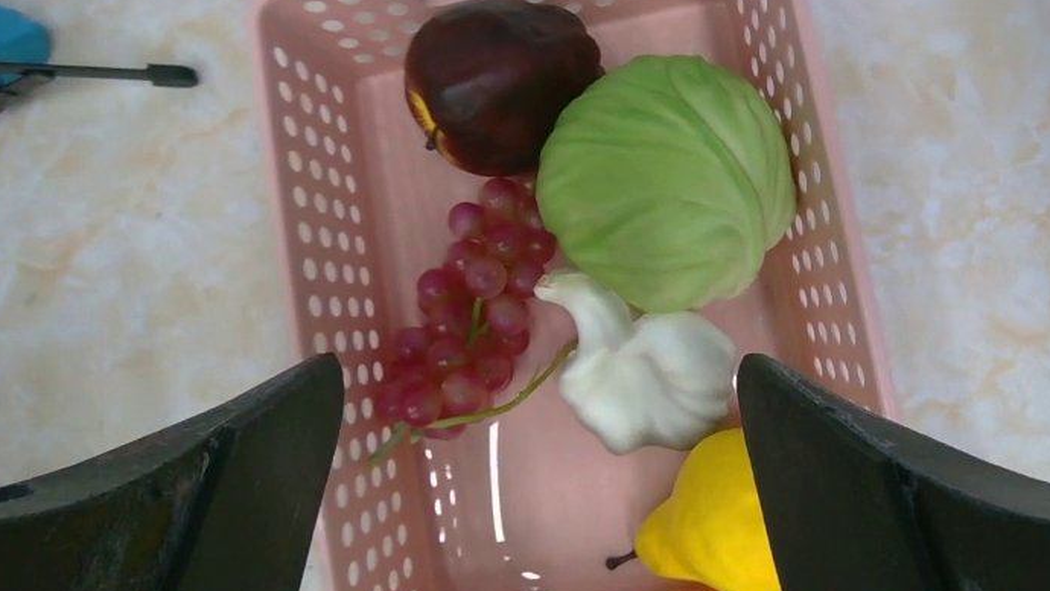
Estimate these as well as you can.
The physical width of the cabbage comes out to 90mm.
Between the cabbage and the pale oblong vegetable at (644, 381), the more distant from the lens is the pale oblong vegetable.
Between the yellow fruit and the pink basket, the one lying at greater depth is the pink basket.
